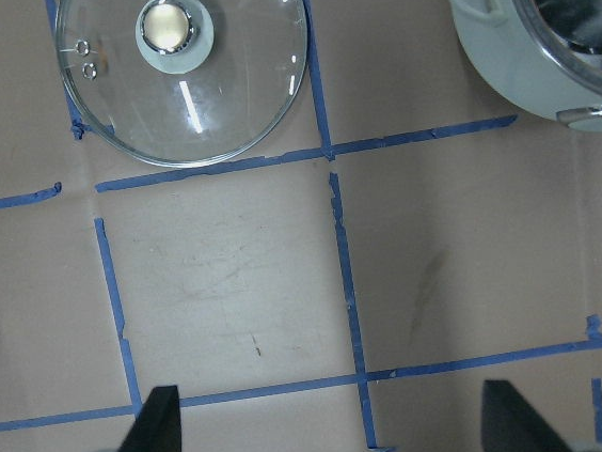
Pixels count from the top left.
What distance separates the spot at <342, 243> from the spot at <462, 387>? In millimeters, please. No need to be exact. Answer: Around 200mm.
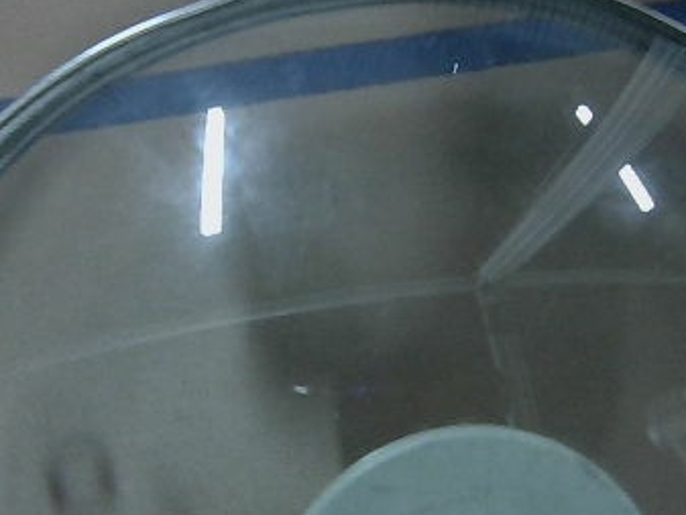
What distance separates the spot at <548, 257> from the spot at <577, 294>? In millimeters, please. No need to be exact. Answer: Around 10mm.
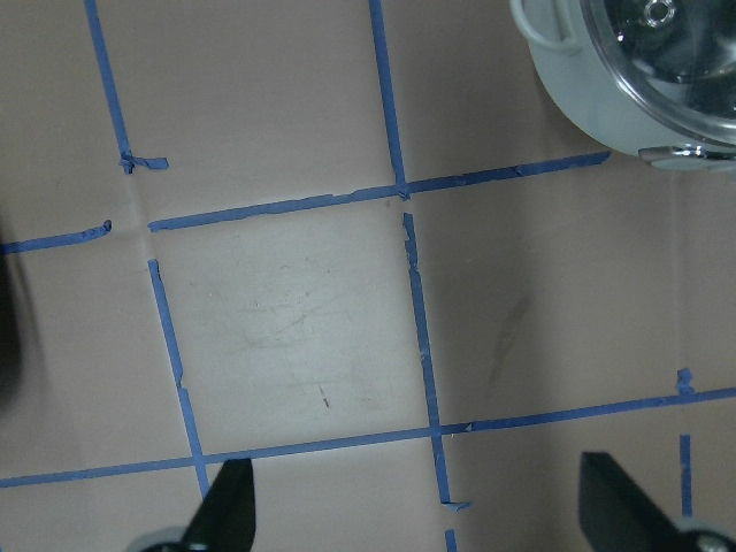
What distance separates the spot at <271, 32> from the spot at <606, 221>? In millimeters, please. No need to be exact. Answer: Around 336mm.
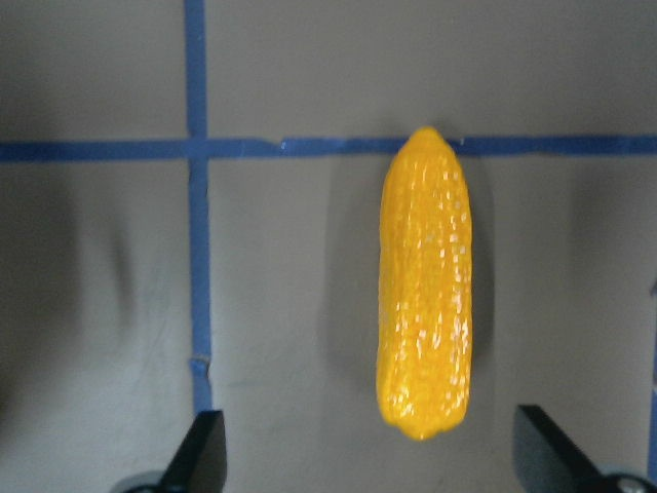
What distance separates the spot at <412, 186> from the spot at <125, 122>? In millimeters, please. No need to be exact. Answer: Around 130mm.
